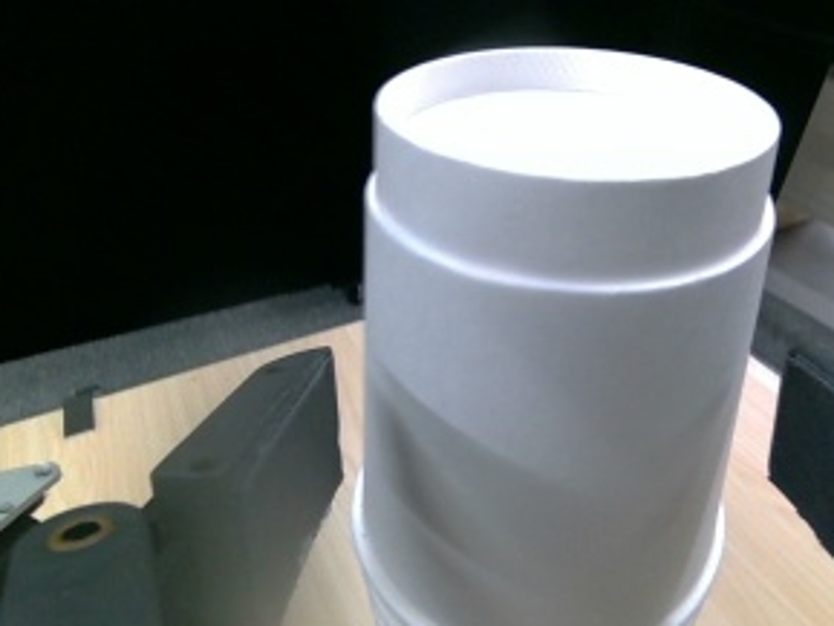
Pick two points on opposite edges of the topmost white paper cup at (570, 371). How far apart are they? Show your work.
Real size ~ 6.0 cm
Endpoints: (364, 364), (742, 378)
Apparent size = sqrt((742 - 364)**2 + (378 - 364)**2) = 378 px
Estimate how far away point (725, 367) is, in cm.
9.7
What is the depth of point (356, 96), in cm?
118.1
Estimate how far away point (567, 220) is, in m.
0.075
